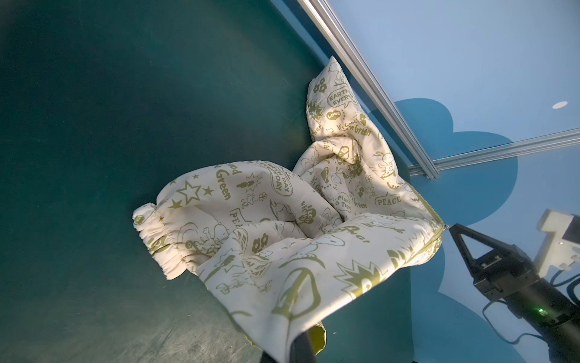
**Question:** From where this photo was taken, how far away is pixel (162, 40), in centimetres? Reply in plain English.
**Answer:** Measured from the camera, pixel (162, 40) is 26.5 centimetres away.

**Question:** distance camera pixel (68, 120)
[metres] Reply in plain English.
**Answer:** The depth of pixel (68, 120) is 0.201 metres.

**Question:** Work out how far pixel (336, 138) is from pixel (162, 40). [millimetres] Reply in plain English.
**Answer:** The distance separating pixel (336, 138) and pixel (162, 40) is roughly 308 millimetres.

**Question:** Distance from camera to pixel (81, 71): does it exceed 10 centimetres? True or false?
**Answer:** true

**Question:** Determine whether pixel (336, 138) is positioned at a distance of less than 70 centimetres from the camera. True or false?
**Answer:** true

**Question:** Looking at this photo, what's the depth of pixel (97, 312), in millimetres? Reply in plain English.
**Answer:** Relative to the camera, pixel (97, 312) sits at a depth of 198 millimetres.

